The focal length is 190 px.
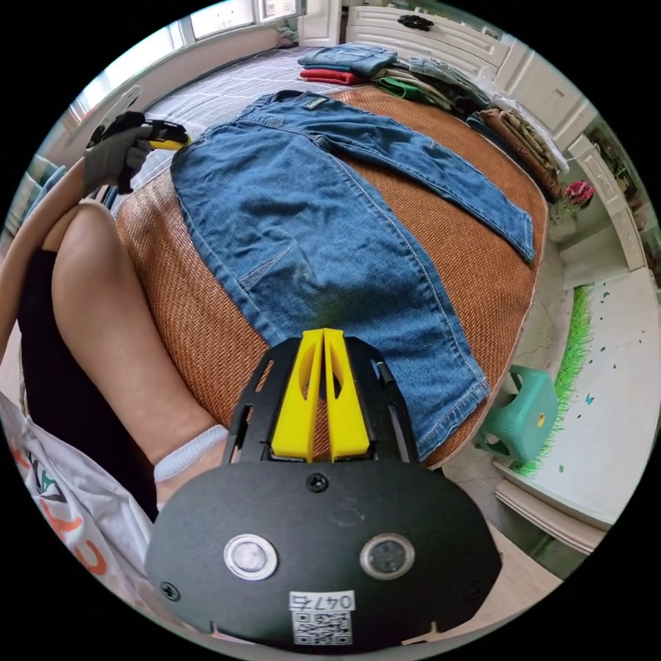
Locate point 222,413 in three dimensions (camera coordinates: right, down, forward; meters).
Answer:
(-0.116, 0.079, 0.175)

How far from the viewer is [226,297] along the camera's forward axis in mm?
186

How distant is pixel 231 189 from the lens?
0.654ft

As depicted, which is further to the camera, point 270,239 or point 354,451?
point 270,239

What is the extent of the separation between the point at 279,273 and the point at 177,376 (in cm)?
15.8

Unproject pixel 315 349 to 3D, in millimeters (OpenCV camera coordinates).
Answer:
(-10, 6, 106)

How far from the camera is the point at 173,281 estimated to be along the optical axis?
0.183 meters

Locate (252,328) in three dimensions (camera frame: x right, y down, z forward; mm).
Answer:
(-81, -9, 182)

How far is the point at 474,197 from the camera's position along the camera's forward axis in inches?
9.08

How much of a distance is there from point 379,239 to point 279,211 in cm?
12.3

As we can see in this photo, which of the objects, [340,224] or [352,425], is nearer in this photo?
[352,425]

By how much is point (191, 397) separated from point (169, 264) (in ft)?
0.551

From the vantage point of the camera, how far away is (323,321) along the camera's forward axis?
0.606 ft

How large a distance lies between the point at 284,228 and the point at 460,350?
0.243m

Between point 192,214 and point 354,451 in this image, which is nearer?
point 354,451

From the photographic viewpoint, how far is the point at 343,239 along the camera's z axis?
0.194m

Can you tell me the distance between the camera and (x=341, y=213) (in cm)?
20.2

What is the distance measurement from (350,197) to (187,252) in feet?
0.700

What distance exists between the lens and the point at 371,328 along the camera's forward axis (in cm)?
18.8

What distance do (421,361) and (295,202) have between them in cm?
23.3

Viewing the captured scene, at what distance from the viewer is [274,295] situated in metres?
0.185
